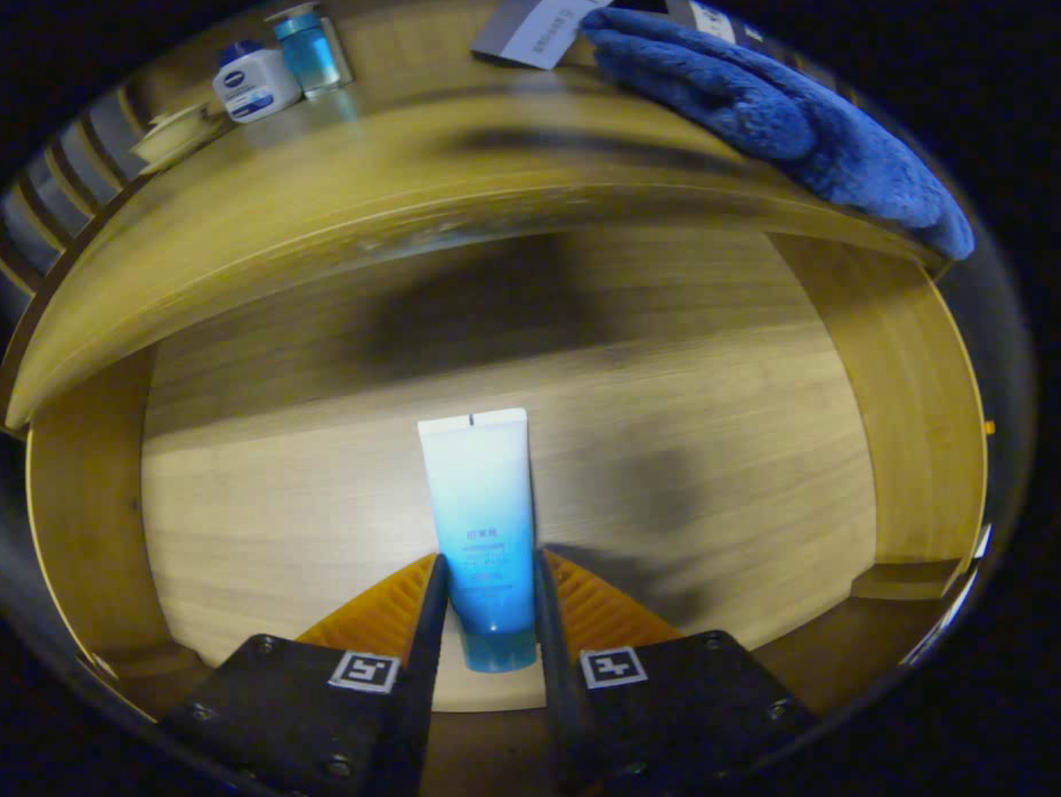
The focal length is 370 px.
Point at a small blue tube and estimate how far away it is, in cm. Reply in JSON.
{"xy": [492, 620], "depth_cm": 13.3}
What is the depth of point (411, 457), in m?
0.18
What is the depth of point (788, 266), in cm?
19.6
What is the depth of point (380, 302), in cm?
20.8
